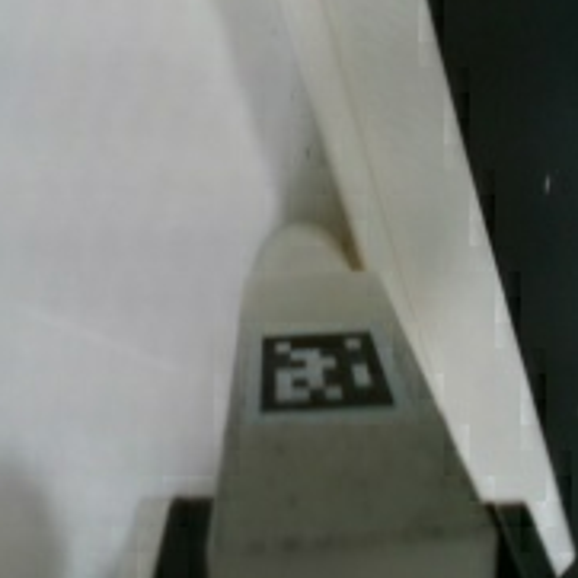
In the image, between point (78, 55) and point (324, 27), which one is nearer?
point (324, 27)

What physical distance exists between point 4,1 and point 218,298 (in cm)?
6.8

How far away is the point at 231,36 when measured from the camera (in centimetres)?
13.1

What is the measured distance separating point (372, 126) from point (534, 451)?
6.3 cm

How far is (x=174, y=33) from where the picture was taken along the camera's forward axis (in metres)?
0.130

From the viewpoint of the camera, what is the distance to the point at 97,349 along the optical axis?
13.9 cm

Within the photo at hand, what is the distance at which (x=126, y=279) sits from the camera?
0.138m

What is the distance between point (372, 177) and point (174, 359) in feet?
0.206

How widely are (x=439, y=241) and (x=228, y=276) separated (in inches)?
2.22

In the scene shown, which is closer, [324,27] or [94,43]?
[324,27]

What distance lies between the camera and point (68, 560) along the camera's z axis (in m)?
0.146

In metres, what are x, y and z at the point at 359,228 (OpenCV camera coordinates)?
(0.016, -0.008, 0.115)

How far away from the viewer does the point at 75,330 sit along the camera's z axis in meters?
0.139

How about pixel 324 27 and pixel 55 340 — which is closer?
pixel 324 27

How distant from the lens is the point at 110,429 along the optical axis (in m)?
0.142

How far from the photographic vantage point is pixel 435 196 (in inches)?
4.55

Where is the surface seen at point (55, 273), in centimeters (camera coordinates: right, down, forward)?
(-6.2, -0.2, 13.6)

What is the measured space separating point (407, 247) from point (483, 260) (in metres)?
0.018

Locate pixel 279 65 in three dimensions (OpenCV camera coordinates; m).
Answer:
(-0.003, -0.033, 0.132)

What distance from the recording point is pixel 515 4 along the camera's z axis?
13.9cm
